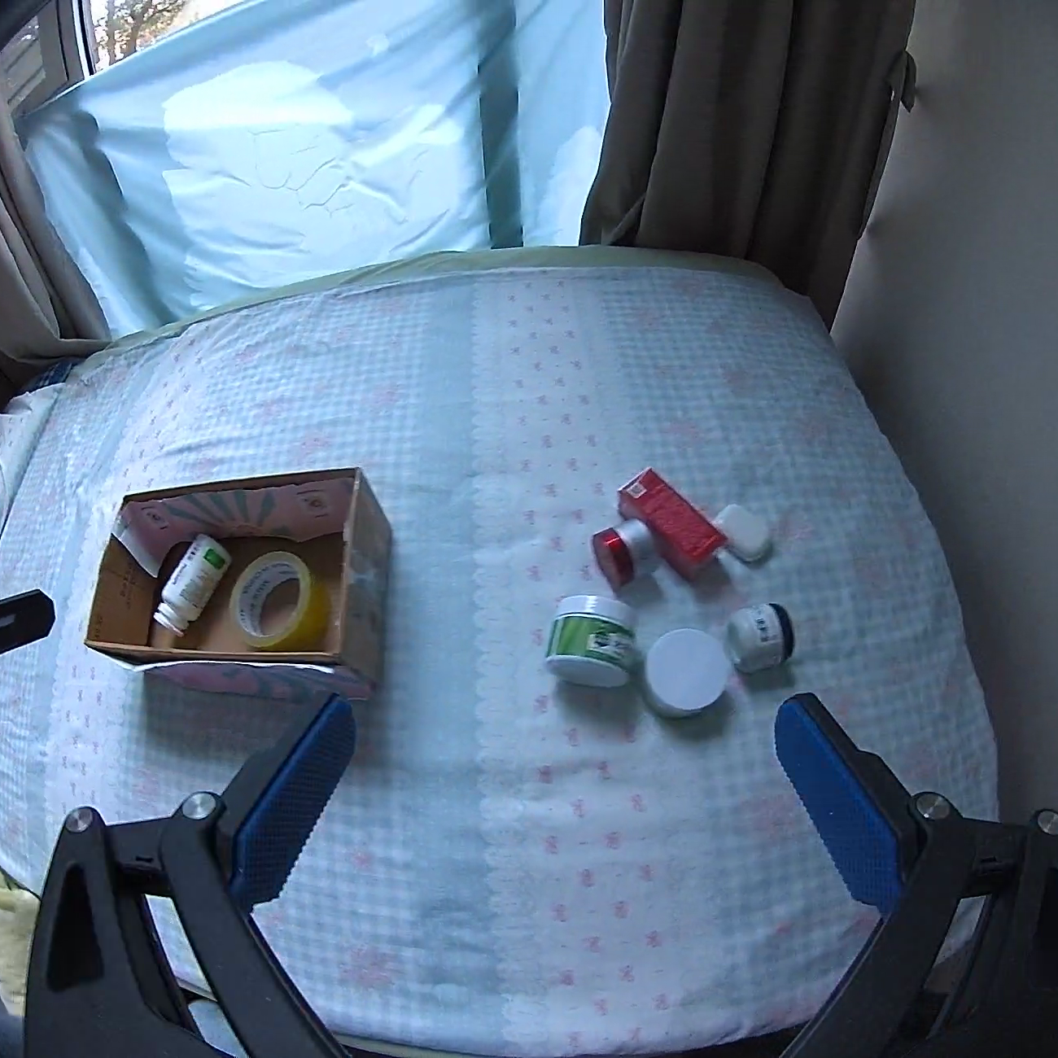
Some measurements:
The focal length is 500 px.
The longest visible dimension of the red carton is 104 mm.
